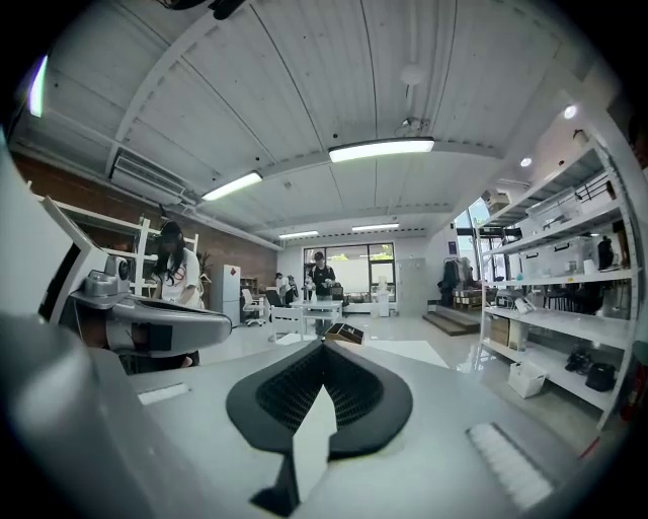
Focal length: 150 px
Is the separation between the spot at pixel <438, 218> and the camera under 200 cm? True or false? false
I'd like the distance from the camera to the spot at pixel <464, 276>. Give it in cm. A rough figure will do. 367
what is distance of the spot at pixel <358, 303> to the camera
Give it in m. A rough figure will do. 4.72
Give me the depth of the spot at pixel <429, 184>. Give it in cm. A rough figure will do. 236
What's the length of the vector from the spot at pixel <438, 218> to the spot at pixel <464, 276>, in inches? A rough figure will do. 77
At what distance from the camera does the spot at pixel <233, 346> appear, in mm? 2203
